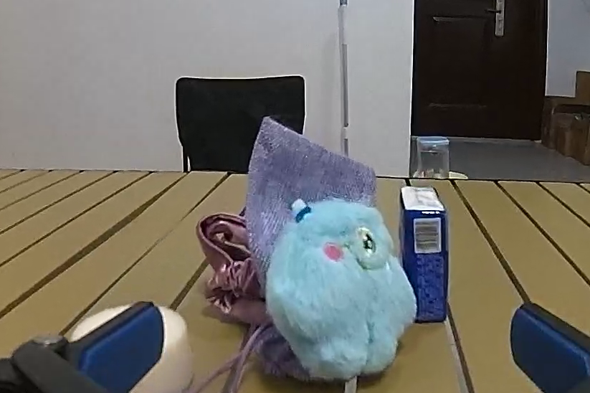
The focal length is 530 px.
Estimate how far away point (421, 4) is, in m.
3.946
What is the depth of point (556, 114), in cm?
377.5
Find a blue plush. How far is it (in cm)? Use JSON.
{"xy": [339, 293], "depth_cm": 23.0}
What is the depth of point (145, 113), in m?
1.908
